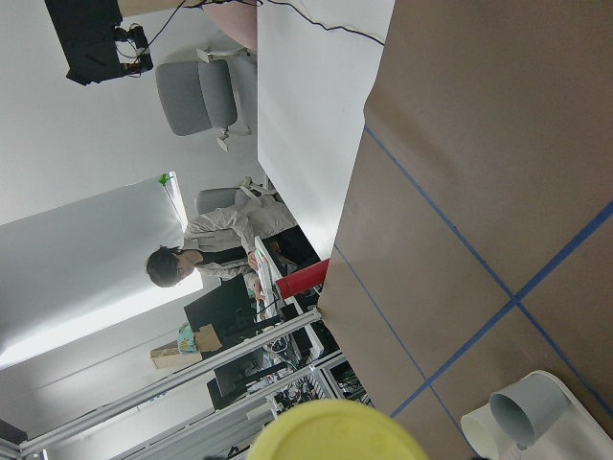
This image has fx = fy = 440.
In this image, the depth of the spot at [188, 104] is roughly 2760 mm.
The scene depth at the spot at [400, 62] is 678 mm.
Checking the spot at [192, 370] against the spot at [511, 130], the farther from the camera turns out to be the spot at [192, 370].
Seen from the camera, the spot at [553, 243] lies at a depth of 547 mm.
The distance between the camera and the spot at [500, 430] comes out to 649 mm.
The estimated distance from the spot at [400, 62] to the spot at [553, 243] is 343 mm.
